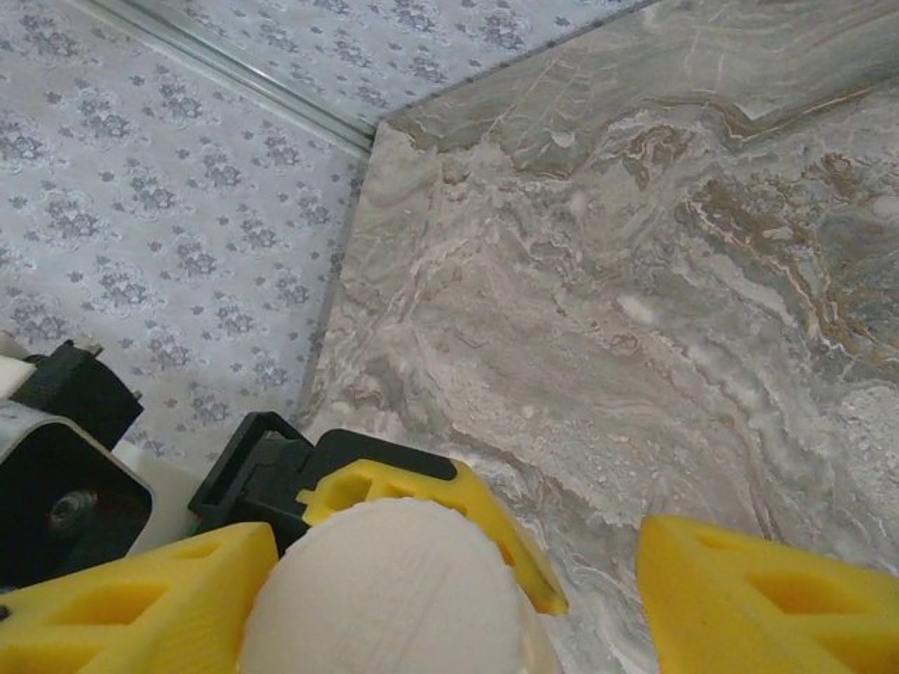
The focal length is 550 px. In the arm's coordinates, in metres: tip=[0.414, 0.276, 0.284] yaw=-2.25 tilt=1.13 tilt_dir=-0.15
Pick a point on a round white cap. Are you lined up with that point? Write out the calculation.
Round white cap: pixel (398, 586)
Spot straight below the gripper: (457, 545)
Gap right in the picture ≈ 0.003 m
Gap up in the picture ≈ -0.007 m
Picture right, in the arm's axes = (cos(yaw), sin(yaw)) = (cos(-2.25), sin(-2.25)) = (-0.628, -0.778)
Picture up, in the arm's axes = (-sin(yaw), cos(yaw)) = (0.778, -0.628)
Move = gap right × picture right + gap up × picture up = 0.003 × (-0.628, -0.778) + (-0.007) × (0.778, -0.628) = (-0.007, 0.002) m
Target = tip + move = (0.414, 0.276) + (-0.007, 0.002) = (0.407, 0.278) m
Distance to move = √((-0.007)² + 0.002²) = 0.007 m
Lined up (within 0.02 m)? 0.007 < 0.02, so yes
